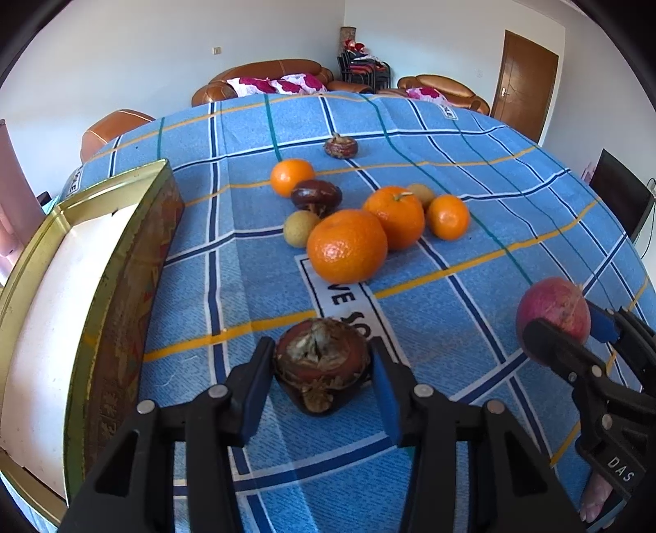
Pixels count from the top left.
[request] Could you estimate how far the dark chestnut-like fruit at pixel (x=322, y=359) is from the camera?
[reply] 9.7 centimetres.
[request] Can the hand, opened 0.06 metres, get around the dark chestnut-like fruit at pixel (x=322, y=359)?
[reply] Yes.
